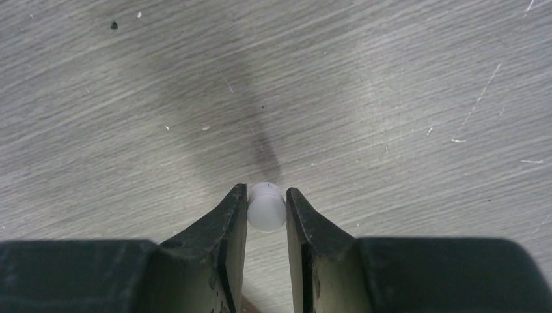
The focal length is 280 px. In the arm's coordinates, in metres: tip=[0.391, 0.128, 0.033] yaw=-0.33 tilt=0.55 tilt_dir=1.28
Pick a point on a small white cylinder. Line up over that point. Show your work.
Small white cylinder: pixel (267, 212)
Where the gripper would land: (266, 194)
Error right in the image ≈ 0.001 m
Error up in the image ≈ -0.005 m
Image right, in the arm's axes = (cos(yaw), sin(yaw)) = (cos(-0.33), sin(-0.33)) = (0.946, -0.324)
Image up, in the arm's axes = (-sin(yaw), cos(yaw)) = (0.324, 0.946)
Move = error right · image right + error up · image up = 0.001 · (0.946, -0.324) + (-0.005) · (0.324, 0.946) = (-0.001, -0.005) m
Target = tip + move = (0.391, 0.128) + (-0.001, -0.005) = (0.390, 0.123) m
Distance to move = √((-0.001)² + (-0.005)²) = 0.005 m
Lined up already (within 0.02 m)? 0.005 < 0.02, so yes
